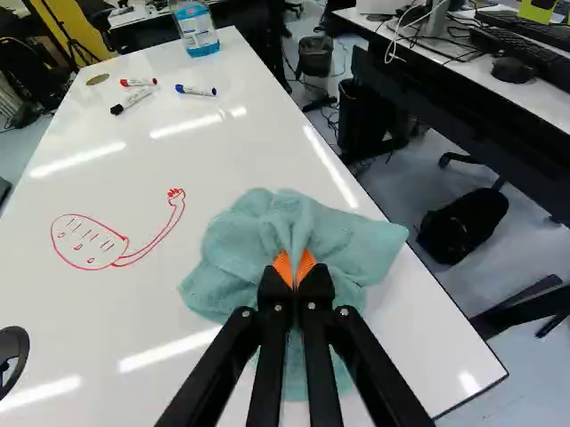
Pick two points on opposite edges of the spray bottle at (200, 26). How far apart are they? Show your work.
True size ≈ 9.6 cm
Edges: (181, 33), (212, 23)
Size in pixels = sqrt((212 - 181)^2 + (33 - 23)^2) = 33 px
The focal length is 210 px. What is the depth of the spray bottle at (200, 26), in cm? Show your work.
Distance from the camera = focal length * true size / size in pixels = 210 * 9.6 / 33 = 61.1 cm
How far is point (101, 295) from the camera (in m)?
0.250
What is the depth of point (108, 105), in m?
0.539
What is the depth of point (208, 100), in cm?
50.5
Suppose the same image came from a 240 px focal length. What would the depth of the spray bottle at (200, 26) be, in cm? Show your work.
Distance from the camera = focal length * true size / size in pixels = 240 * 9.6 / 33 = 69.8 cm
